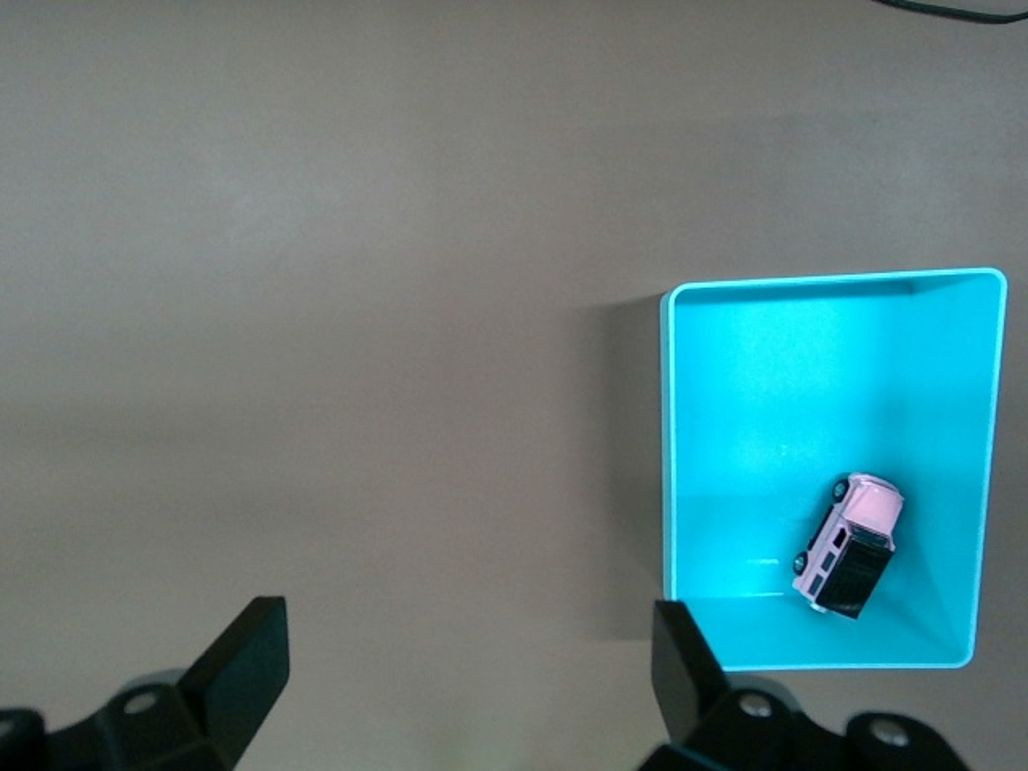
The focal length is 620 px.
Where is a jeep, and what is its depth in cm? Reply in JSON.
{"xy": [848, 543], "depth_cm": 53.6}
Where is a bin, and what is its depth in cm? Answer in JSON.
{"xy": [771, 384], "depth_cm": 56.8}
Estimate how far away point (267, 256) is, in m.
0.570
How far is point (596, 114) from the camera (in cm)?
53.2
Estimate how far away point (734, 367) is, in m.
0.566
